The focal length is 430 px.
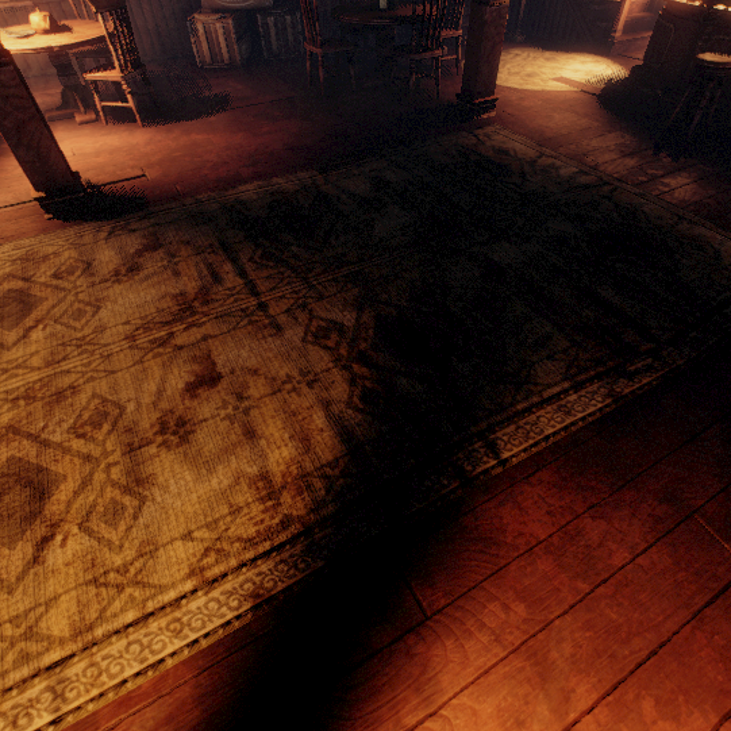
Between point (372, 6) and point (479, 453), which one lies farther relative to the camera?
point (372, 6)

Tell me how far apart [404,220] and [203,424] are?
7.47 feet

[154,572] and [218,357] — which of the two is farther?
[218,357]

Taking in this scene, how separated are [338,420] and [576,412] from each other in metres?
1.21

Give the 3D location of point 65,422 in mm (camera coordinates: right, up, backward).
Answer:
(-1522, -291, -2242)

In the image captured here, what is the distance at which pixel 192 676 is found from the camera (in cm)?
150

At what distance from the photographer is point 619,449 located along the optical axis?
2.05 metres

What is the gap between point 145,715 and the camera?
56.3 inches

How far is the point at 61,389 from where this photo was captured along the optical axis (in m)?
2.39

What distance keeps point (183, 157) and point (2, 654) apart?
14.6 ft

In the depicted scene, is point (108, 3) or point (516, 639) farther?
point (108, 3)

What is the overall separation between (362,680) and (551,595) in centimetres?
77

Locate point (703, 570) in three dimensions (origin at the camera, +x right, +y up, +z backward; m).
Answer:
(1.34, -0.82, -1.66)

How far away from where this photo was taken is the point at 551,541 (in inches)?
69.4

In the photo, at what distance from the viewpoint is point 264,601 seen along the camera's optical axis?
1633 millimetres

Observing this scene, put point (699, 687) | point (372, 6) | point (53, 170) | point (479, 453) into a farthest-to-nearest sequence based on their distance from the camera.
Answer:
point (372, 6), point (53, 170), point (479, 453), point (699, 687)

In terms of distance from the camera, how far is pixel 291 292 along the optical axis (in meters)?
2.91

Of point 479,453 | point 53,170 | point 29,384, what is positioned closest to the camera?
point 479,453

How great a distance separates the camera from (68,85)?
530 centimetres

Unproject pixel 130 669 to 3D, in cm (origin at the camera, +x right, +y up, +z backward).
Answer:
(-81, -106, -150)

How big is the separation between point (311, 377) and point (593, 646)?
1698mm

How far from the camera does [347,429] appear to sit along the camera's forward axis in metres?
2.13

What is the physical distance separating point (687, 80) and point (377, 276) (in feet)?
16.1
